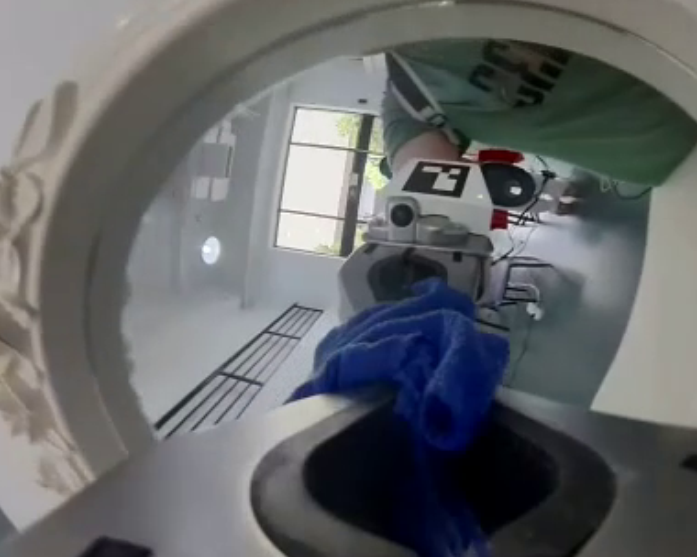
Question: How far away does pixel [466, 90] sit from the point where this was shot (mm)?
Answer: 375

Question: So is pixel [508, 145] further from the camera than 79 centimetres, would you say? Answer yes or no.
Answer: no

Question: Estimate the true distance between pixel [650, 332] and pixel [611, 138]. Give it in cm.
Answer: 39.1

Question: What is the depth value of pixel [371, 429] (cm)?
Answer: 8.5

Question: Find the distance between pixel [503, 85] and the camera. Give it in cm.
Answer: 33.7

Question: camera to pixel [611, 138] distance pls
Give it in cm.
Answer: 31.1

